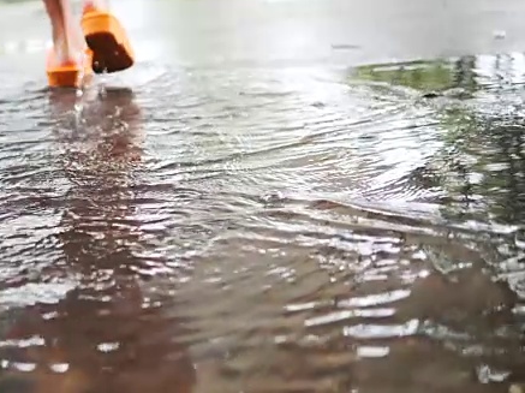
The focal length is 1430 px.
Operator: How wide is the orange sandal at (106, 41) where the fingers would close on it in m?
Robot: 0.1 metres
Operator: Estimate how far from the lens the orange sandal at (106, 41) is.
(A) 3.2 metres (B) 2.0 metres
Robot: A
